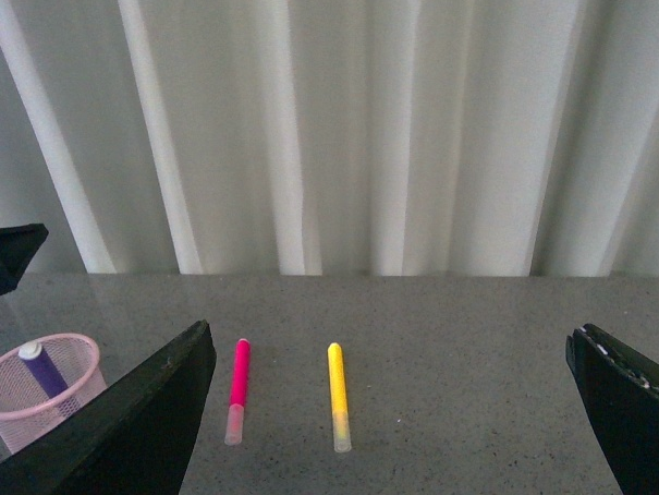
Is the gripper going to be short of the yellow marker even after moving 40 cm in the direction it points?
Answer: No.
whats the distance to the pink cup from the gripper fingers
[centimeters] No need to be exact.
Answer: 40
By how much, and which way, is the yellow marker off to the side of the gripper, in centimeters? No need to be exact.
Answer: left 2
